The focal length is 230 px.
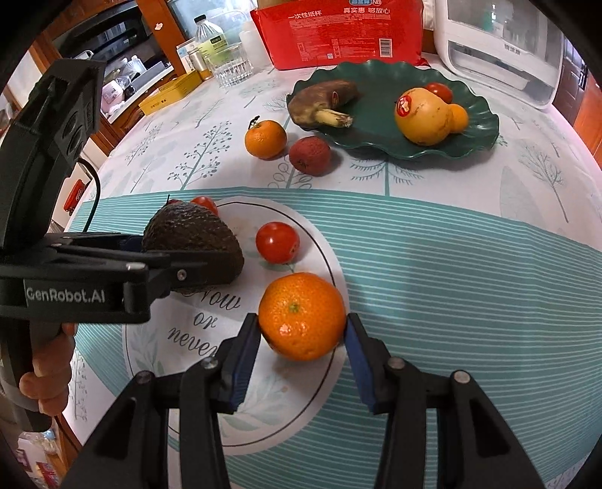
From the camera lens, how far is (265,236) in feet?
0.47

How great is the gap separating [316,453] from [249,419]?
1.85 inches

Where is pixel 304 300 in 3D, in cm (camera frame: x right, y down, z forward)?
(0.1, 1.9, 10.3)

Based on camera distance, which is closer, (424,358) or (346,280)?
(424,358)

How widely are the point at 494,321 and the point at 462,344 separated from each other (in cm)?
2.9

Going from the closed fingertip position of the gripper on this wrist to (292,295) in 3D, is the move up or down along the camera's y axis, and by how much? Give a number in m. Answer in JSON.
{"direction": "up", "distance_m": 0.019}

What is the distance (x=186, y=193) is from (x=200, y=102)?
0.29m

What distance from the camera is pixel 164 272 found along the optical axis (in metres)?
0.09

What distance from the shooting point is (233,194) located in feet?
0.64

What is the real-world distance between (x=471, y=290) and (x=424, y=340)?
4.7cm

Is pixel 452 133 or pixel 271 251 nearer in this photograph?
pixel 271 251

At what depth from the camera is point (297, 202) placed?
0.18m

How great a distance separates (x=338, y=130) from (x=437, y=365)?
0.20 m

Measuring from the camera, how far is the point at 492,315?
108mm

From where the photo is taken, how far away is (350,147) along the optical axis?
0.527ft

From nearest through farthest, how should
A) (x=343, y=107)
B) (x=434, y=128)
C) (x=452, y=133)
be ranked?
(x=434, y=128) → (x=452, y=133) → (x=343, y=107)

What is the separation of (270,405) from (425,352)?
97mm

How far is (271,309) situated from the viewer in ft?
0.35

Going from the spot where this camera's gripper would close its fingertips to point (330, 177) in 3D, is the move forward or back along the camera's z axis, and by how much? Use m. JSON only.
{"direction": "forward", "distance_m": 0.052}

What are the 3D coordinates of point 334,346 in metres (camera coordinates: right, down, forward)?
(0.016, 0.043, 0.106)

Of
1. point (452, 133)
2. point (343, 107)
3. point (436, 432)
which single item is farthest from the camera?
point (343, 107)

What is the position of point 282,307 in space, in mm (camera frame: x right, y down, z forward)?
(-9, 22, 104)

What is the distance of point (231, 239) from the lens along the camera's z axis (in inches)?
5.45

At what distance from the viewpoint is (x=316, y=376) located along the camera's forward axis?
121mm

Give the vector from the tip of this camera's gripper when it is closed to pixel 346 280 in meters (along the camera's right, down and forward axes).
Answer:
(0.027, -0.023, 0.013)

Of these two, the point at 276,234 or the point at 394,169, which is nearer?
the point at 276,234

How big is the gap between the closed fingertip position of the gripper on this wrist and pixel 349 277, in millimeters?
40
